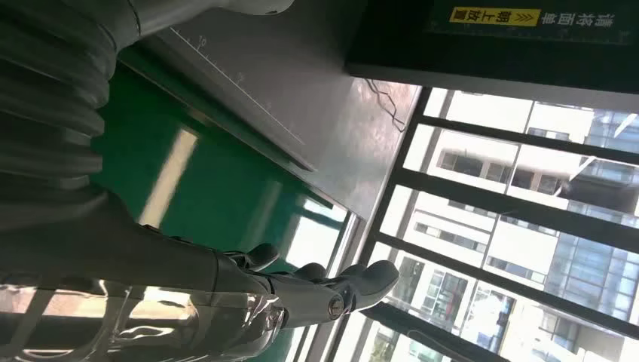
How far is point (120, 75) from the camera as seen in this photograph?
261 millimetres

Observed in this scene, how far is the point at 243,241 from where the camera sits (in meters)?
0.442
